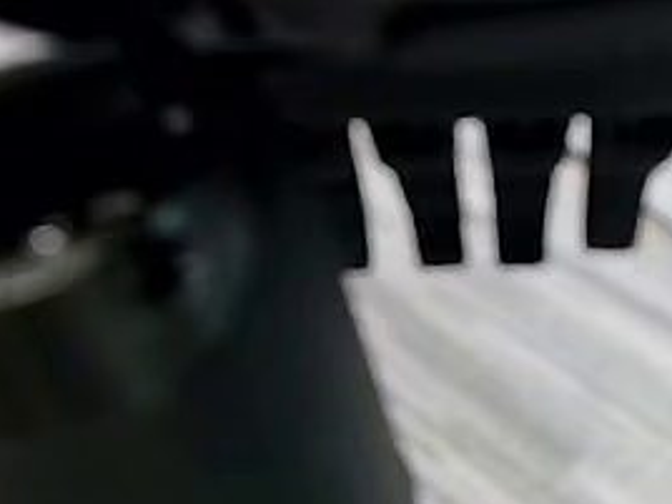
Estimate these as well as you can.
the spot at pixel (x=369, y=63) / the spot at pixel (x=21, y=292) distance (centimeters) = 3
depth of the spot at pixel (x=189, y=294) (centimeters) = 6
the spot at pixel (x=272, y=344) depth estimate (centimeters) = 6
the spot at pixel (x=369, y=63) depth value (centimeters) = 6
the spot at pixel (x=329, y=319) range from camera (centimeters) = 7
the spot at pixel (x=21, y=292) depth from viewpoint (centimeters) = 5
